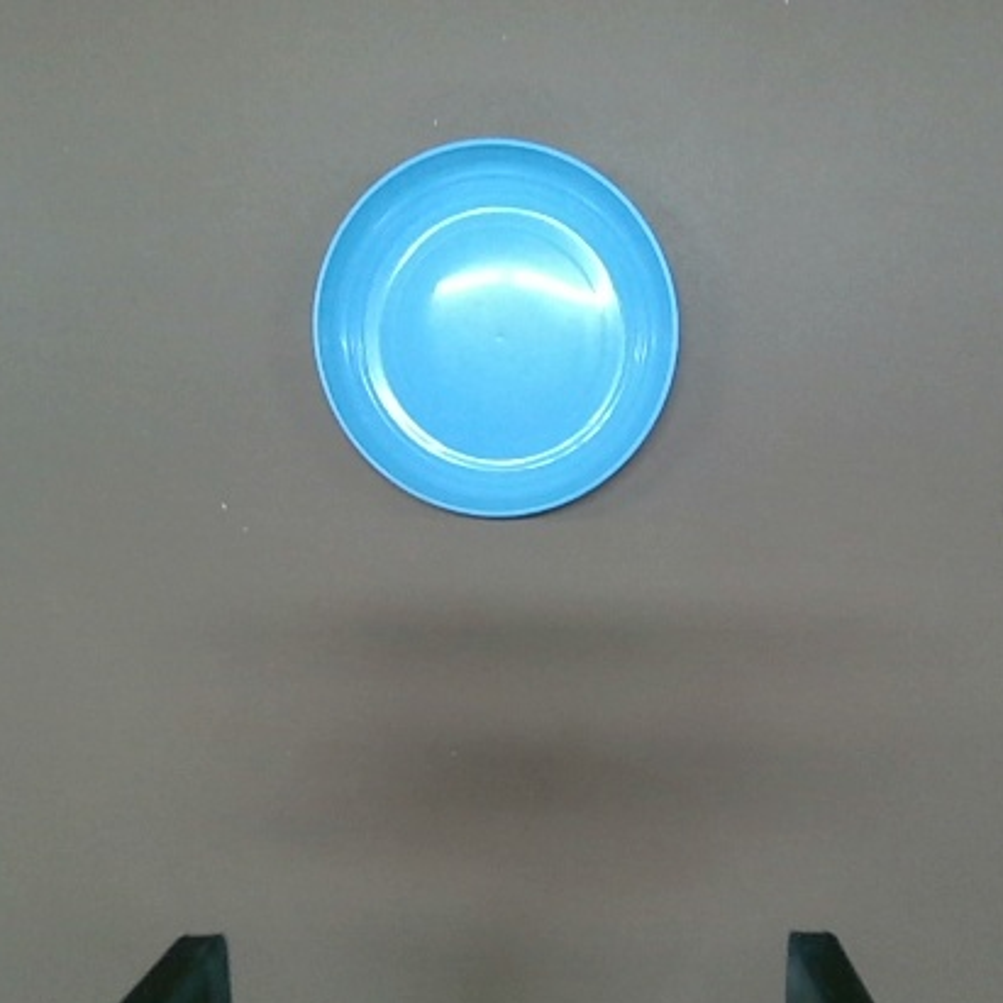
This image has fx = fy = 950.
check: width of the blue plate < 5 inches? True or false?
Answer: False
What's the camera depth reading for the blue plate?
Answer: 20.6 inches
